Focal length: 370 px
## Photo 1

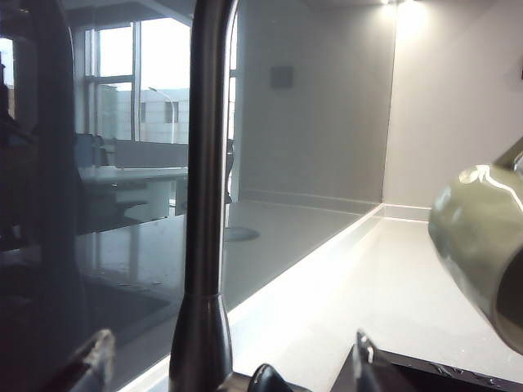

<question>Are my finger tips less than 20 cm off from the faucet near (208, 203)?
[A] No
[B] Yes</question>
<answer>B</answer>
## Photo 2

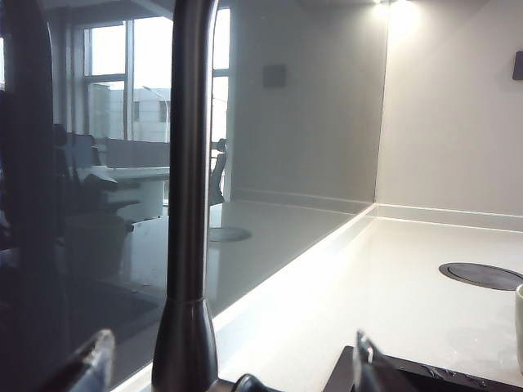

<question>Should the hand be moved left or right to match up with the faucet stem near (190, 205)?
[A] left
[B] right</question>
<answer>A</answer>
